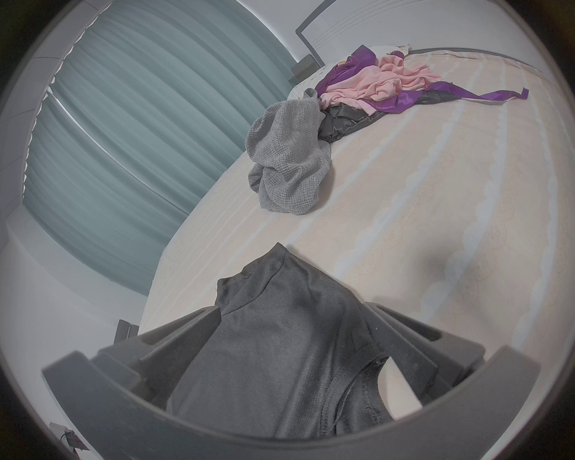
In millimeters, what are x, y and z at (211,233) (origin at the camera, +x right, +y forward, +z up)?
(-222, 429, -10)

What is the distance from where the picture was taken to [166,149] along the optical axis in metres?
1.00

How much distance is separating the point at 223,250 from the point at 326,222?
0.761 feet

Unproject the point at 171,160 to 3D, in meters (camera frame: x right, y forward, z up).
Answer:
(-0.986, 1.064, 0.598)

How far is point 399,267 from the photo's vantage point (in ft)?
0.35

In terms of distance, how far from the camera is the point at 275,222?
0.810 ft

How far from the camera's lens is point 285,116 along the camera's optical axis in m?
0.20

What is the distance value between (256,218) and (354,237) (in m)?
0.20

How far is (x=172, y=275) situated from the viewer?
0.52 meters

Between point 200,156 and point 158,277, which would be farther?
point 200,156

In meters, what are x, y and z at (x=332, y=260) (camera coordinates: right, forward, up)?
(0.045, 0.149, -0.030)

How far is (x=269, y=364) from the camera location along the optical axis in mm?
121

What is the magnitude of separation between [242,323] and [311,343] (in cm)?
9.6

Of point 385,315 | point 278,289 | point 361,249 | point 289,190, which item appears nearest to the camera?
point 385,315

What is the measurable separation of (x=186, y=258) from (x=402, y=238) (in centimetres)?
58.8

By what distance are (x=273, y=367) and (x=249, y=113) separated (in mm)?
1498

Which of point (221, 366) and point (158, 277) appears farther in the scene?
point (158, 277)

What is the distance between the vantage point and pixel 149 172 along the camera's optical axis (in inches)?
40.67

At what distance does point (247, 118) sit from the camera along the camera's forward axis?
1103 mm

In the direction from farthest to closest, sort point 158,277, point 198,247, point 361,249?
point 158,277
point 198,247
point 361,249

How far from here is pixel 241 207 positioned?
0.38 metres

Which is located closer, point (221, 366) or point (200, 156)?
point (221, 366)

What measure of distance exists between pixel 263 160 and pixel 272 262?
143 mm
